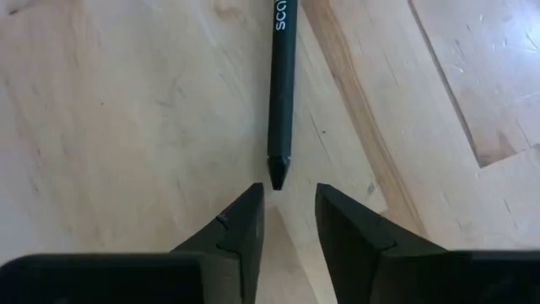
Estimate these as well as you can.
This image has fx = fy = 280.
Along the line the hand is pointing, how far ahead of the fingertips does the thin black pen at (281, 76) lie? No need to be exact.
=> 2 cm
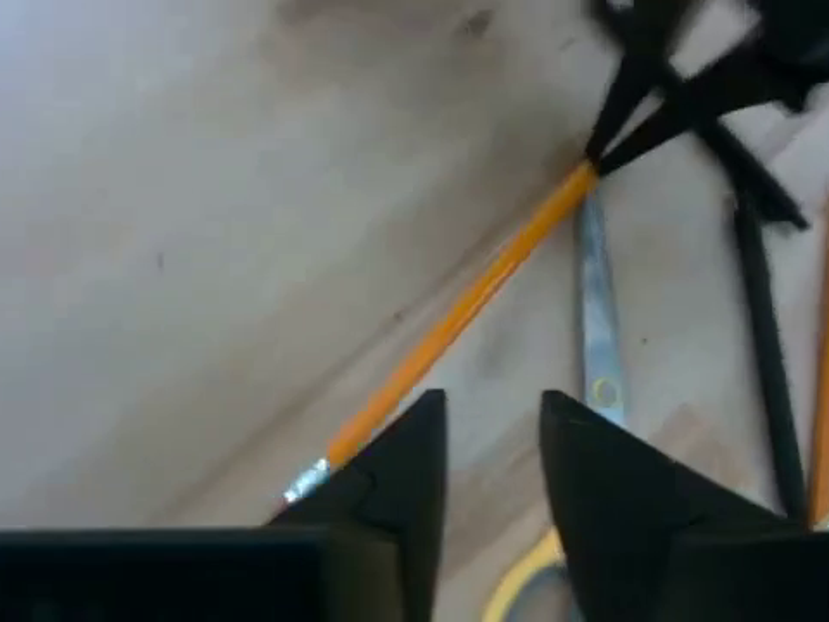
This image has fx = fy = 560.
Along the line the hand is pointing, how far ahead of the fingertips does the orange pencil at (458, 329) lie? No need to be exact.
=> 9 cm
